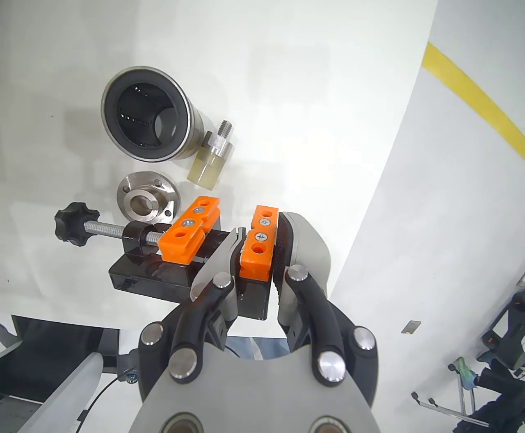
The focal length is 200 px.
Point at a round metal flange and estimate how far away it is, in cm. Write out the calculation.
Pixel: (146, 196)
Opposite edges: (116, 197), (180, 197)
Size in the image = 180 − 116 = 64 px
Actual size ≈ 5.8 cm
Distance from the camera = focal length × actual size / size in the image = 200 × 5.8 / 64 = 18.1 cm
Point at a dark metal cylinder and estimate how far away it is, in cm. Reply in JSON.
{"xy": [150, 119], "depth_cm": 15.0}
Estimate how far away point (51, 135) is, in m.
0.16
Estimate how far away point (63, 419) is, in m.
0.33
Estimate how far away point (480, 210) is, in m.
1.03
